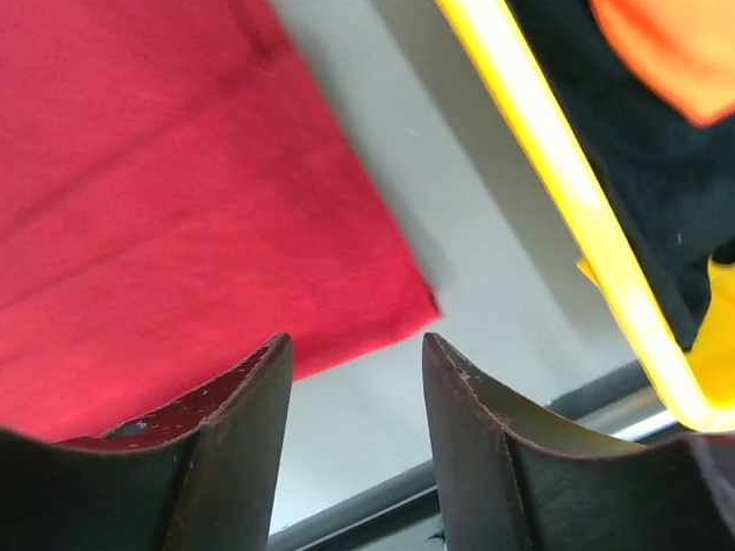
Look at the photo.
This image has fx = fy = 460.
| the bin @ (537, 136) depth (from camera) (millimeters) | 122 |
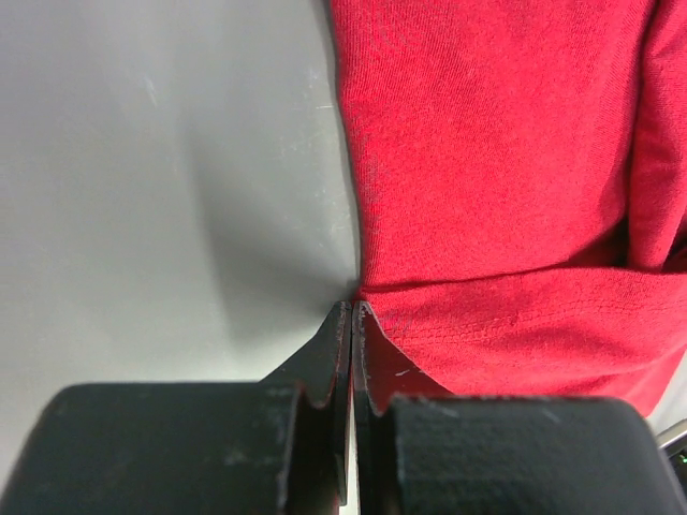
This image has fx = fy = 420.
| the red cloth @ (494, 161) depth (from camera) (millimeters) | 140 |
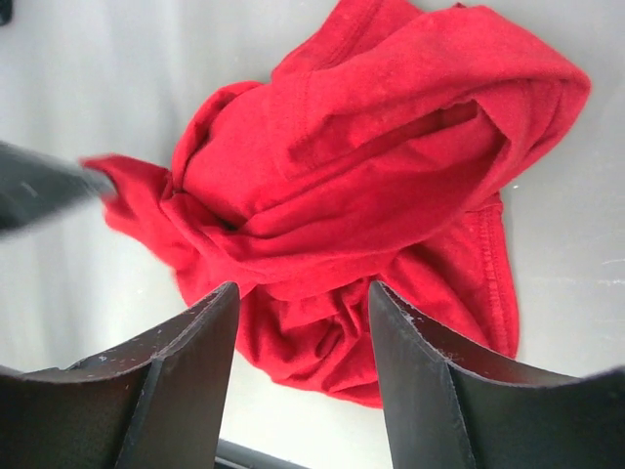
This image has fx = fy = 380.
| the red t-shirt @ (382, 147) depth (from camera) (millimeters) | 226 |
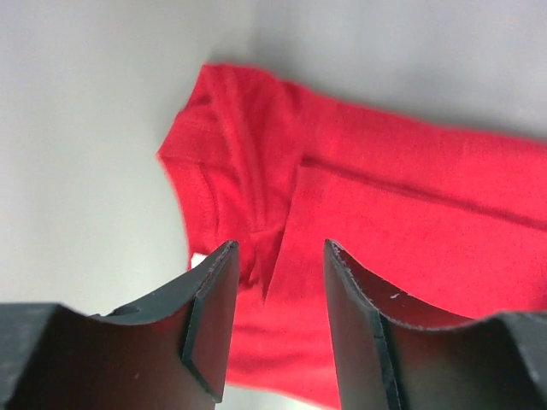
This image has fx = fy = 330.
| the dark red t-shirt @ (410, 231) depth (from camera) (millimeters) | 188 |
